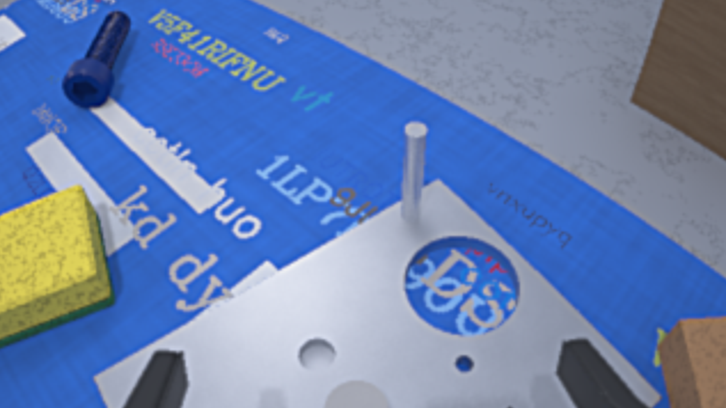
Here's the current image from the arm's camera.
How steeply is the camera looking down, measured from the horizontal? 50°
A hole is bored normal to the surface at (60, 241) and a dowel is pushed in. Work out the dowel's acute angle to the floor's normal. 0°
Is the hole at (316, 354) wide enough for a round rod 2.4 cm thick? no
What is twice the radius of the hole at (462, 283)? 4.8 cm
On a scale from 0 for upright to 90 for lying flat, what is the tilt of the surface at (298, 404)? 90°
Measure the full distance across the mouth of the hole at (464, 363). 0.7 cm
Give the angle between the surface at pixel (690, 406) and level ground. 89°
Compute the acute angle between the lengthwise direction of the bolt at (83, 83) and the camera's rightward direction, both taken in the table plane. 87°
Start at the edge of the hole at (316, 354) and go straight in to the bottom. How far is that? 0.6 cm
